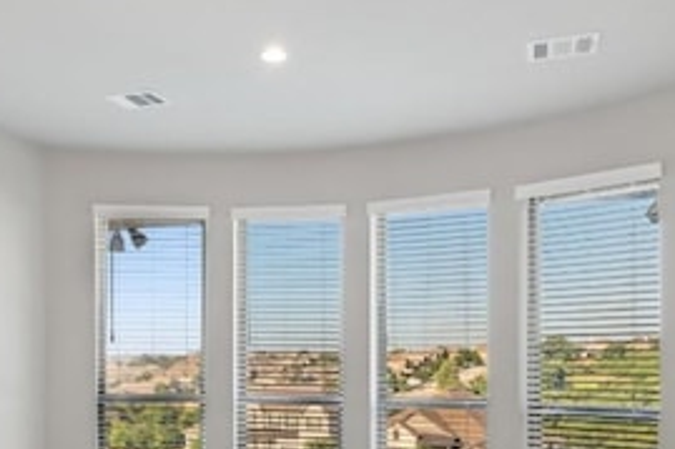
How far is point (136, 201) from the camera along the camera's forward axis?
5482 millimetres

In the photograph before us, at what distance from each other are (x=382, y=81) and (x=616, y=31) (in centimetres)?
113

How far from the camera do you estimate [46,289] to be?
5.26 m

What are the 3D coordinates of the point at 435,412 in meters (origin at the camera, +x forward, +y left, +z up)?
(5.13, -0.66, -1.30)

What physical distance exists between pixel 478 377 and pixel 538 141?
1.54 m

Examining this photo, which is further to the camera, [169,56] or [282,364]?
[282,364]

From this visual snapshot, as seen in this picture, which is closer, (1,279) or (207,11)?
(207,11)

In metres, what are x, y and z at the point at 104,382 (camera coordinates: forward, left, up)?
(5.28, 1.73, -1.16)

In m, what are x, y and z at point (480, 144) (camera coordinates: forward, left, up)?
(5.22, -0.90, 0.49)

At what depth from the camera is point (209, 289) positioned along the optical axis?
548 cm

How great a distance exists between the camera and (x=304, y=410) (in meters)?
5.36

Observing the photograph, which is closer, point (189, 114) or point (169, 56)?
point (169, 56)

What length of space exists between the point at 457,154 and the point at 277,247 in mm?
1411

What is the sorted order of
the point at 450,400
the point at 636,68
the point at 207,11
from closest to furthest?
1. the point at 207,11
2. the point at 636,68
3. the point at 450,400

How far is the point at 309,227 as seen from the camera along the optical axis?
18.3ft

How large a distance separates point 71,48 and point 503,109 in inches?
99.0

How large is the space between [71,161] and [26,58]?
5.61 feet

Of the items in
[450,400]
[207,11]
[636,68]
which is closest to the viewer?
[207,11]

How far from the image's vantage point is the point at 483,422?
4.95 m

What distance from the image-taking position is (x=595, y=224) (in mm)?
4821

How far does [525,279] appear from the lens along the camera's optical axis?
16.2 feet

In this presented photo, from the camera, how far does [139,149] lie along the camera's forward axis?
545 cm

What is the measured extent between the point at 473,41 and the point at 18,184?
3.15 meters
